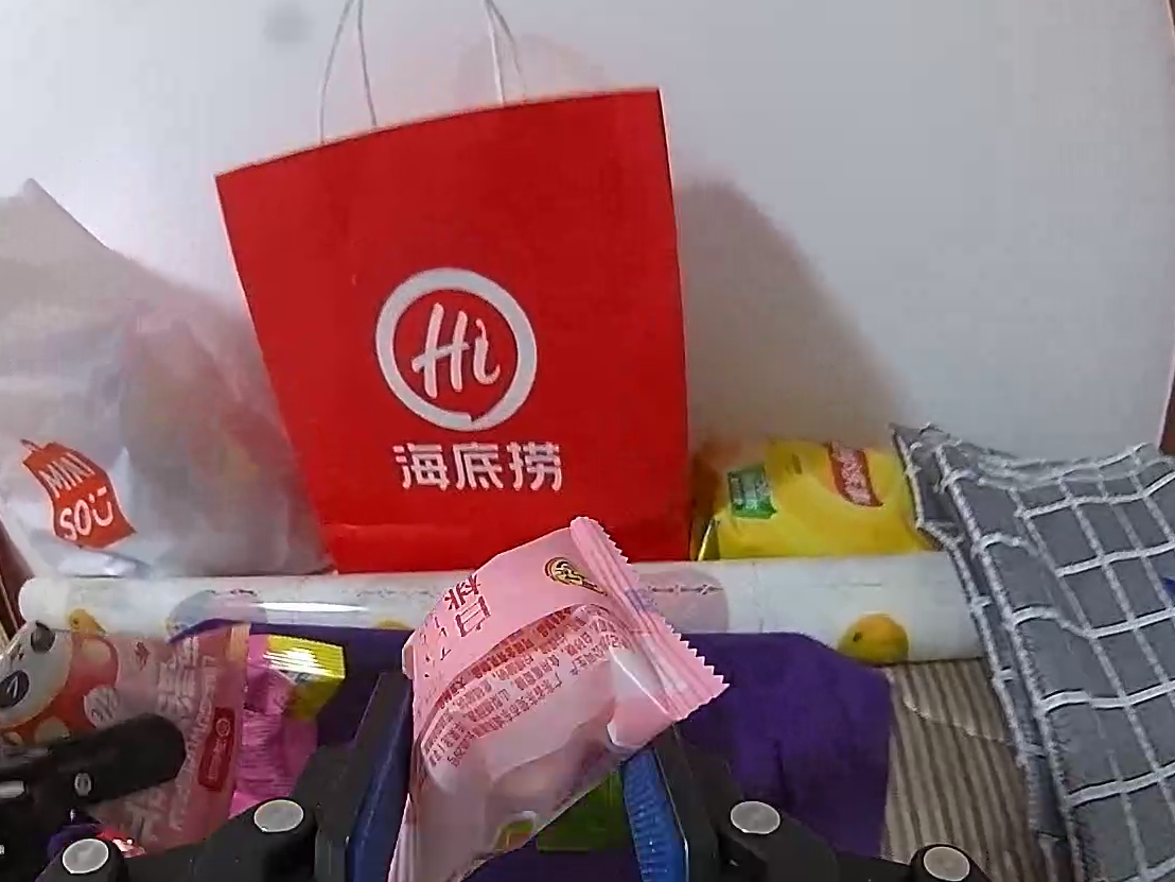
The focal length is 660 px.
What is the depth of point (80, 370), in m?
0.316
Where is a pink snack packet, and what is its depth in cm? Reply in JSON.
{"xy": [547, 669], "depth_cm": 9.8}
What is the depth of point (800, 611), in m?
0.294
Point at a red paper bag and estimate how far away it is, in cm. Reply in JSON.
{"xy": [465, 291], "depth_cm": 29.5}
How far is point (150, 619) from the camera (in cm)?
37.2
